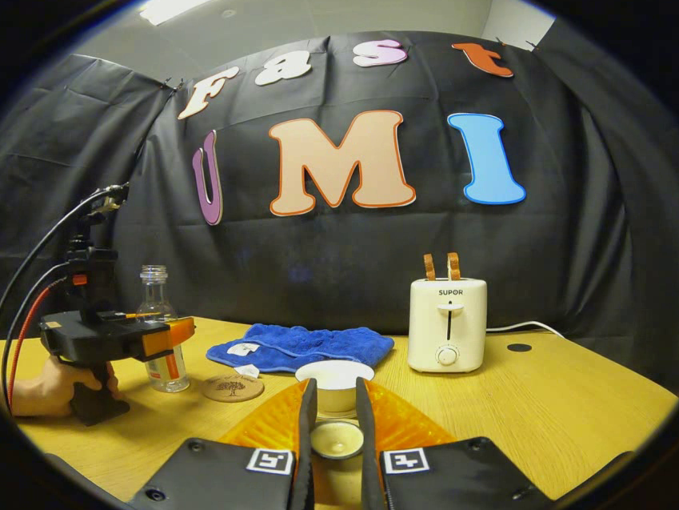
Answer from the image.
Find the depth of the open teacup at (333, 375).
27.5 cm.
distance camera the round cork coaster at (233, 388)
29.7 cm.
Which of the blue cloth at (299, 346) and the white toaster at (448, 324) is the camera farther from?
The blue cloth.
Find the distance between pixel (321, 273) and the camera.
65.5 cm.
Length of the straight line joining pixel (273, 209) and the white toaster at (448, 324)?
53.9 cm.
Depth estimate for pixel (273, 209), please.
67.0 cm.
So how much further back is pixel (344, 113) than pixel (548, 295), then?
15.5 cm.
Compare pixel (307, 124) with pixel (199, 256): which one is closer to the camera?
Pixel (307, 124).
